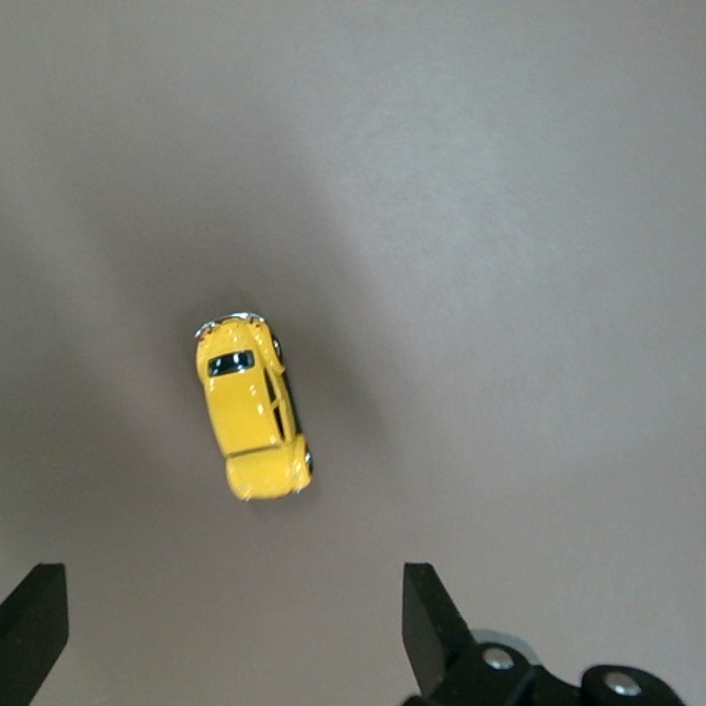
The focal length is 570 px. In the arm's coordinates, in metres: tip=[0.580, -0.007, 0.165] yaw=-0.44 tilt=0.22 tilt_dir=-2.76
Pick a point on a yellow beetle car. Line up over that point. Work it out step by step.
Yellow beetle car: at (240, 359)
Where the gripper would land: (300, 390)
Gap right in the picture: about -0.028 m
Gap up in the picture: about 0.027 m
Picture right, in the arm's axes = (cos(yaw), sin(yaw)) = (cos(-0.44), sin(-0.44)) = (0.905, -0.426)
Picture up, in the arm's axes = (-sin(yaw), cos(yaw)) = (0.426, 0.905)
Move = gap right * picture right + gap up * picture up = -0.028 * (0.905, -0.426) + 0.027 * (0.426, 0.905) = (-0.014, 0.036) m
New position = tip + move = (0.580, -0.007) + (-0.014, 0.036) = (0.566, 0.029) m
Length of the move = sqrt((-0.014)^2 + 0.036^2) = 0.039 m
Lined up to begin with (within 0.02 m)? 0.039 >= 0.02, so no
